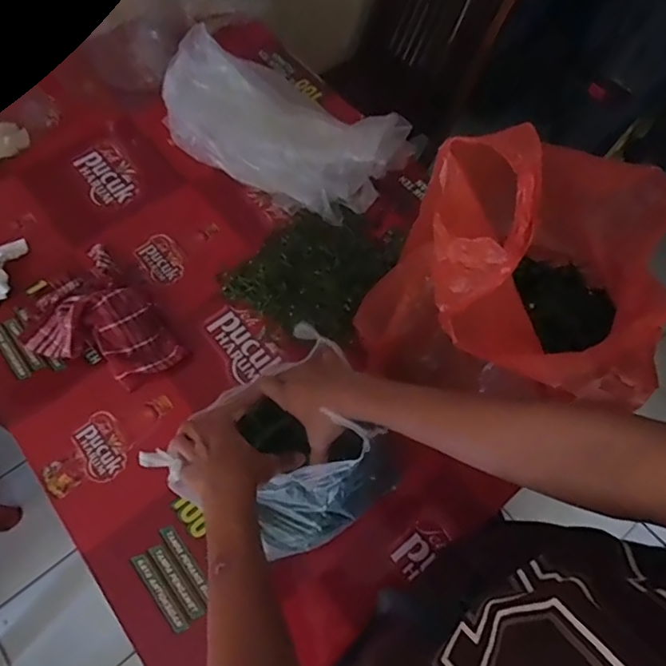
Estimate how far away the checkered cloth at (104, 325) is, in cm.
82.1
